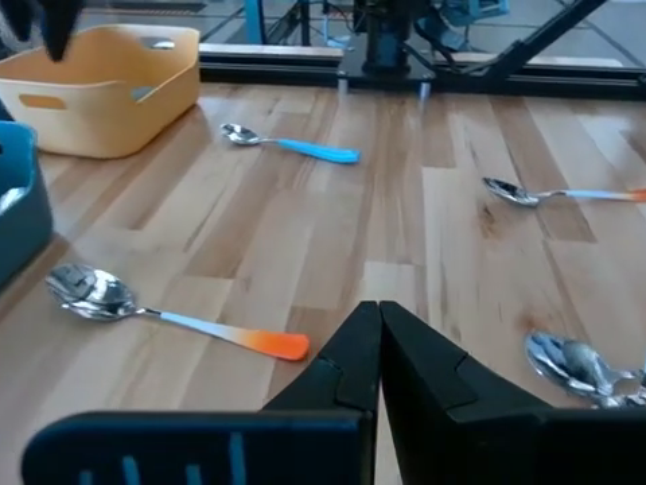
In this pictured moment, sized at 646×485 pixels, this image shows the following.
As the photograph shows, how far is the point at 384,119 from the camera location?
507mm

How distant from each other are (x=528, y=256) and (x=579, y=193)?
11.3 cm

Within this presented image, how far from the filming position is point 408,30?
543 millimetres

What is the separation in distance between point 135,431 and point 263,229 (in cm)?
31.5

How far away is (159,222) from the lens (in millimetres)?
358

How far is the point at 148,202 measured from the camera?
0.381m

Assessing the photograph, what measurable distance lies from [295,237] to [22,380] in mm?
190

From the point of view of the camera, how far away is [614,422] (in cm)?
3.4

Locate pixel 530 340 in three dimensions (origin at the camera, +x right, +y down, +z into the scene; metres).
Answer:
(0.119, 0.056, 0.244)

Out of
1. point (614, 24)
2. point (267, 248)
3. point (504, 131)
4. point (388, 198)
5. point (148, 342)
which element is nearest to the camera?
point (148, 342)

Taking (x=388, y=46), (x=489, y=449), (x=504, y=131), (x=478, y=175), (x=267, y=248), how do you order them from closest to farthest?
(x=489, y=449) → (x=267, y=248) → (x=478, y=175) → (x=504, y=131) → (x=388, y=46)

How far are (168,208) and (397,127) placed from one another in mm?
264

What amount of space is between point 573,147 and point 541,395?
0.318 m

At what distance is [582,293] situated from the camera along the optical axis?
0.284 m

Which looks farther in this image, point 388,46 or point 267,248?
point 388,46

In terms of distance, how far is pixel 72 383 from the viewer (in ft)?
0.794

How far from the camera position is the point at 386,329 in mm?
87

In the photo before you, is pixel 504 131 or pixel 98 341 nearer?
pixel 98 341

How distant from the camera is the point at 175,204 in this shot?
379 millimetres

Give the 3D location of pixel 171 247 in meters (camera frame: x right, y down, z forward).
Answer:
(-0.113, 0.004, 0.332)

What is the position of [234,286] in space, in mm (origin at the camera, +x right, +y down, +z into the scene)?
(-59, 30, 298)

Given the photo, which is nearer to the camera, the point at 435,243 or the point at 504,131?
the point at 435,243

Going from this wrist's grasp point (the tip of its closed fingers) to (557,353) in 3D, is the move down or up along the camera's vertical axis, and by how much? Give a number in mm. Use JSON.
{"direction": "down", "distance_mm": 41}

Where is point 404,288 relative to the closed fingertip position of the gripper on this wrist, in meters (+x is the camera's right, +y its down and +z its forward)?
(0.041, 0.011, 0.184)

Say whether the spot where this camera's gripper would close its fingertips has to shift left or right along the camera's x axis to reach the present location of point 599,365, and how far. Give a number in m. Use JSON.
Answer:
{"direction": "right", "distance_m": 0.137}

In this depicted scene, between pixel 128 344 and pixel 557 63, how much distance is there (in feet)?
2.042

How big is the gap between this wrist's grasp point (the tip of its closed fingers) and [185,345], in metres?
0.184
